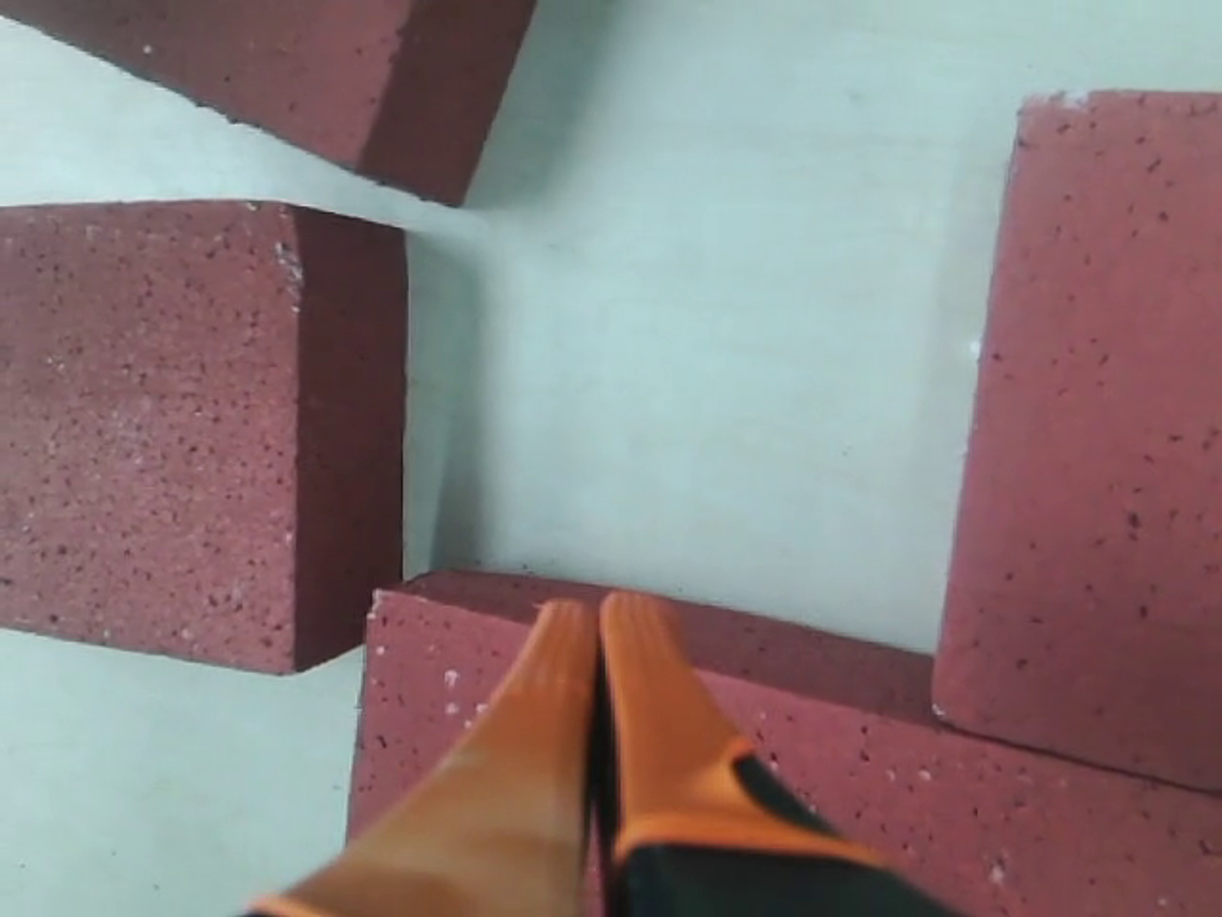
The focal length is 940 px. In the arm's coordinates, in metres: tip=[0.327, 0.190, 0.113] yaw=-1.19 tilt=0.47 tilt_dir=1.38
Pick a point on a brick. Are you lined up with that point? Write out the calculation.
Brick: pixel (201, 354)
Where the gripper would land: (797, 498)
Error right in the image ~ -0.142 m
Error up in the image ~ 0.033 m
Image right, in the arm's axes = (cos(yaw), sin(yaw)) = (cos(-1.19), sin(-1.19)) = (0.372, -0.928)
Image up, in the arm's axes = (-sin(yaw), cos(yaw)) = (0.928, 0.372)
Move = error right * image right + error up * image up = -0.142 * (0.372, -0.928) + 0.033 * (0.928, 0.372) = (-0.022, 0.144) m
Goal = tip + move = (0.327, 0.190) + (-0.022, 0.144) = (0.305, 0.334) m
Length of the move = sqrt((-0.022)**2 + 0.144**2) = 0.146 m
Lined up (within 0.02 m)? 0.146 >= 0.02, so no
